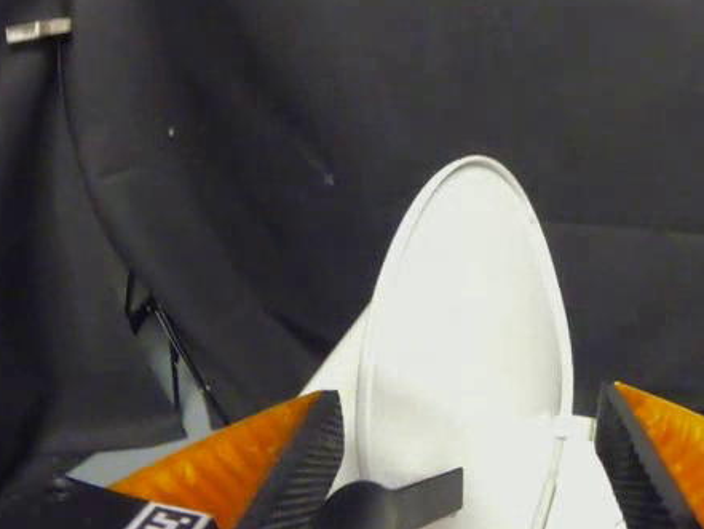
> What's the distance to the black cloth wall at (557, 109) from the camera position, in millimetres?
About 587 millimetres.
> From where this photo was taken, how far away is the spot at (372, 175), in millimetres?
About 787 millimetres.
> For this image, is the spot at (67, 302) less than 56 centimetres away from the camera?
No.
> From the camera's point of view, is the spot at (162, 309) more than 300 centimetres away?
No.
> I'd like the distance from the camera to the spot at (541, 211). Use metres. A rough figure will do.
About 0.68 metres.
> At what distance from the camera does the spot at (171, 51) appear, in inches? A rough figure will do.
About 35 inches.
